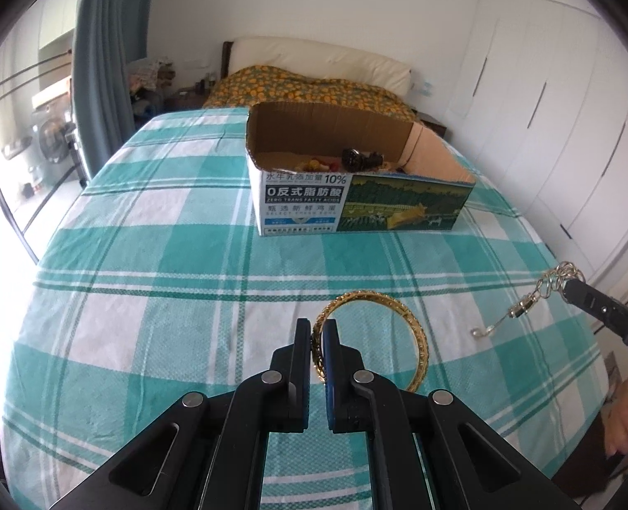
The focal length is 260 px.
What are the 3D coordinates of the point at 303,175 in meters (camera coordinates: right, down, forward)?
(-0.009, -0.072, 0.225)

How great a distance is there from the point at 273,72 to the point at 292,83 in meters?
0.182

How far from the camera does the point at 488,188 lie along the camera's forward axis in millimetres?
491

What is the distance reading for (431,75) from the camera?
2002mm

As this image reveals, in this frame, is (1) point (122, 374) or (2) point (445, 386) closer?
(1) point (122, 374)

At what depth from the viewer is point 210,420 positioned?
0.062 metres

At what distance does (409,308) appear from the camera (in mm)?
236

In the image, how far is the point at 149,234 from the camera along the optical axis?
248 mm

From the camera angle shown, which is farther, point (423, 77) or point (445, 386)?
point (423, 77)

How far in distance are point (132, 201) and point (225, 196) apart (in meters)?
0.139

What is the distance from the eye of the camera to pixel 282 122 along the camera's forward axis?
359 millimetres

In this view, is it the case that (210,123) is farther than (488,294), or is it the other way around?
(210,123)

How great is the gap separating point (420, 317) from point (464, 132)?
274.6cm

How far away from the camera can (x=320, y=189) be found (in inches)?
9.49

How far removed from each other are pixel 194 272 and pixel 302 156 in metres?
0.272

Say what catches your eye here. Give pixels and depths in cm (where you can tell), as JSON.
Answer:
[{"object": "gold bangle", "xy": [415, 335]}, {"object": "dark watch", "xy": [357, 158], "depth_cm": 37.1}, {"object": "open cardboard box", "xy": [299, 203], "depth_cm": 24.9}]

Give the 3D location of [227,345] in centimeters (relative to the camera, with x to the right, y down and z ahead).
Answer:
(-6.9, 7.1, 18.5)

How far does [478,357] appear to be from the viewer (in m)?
0.205
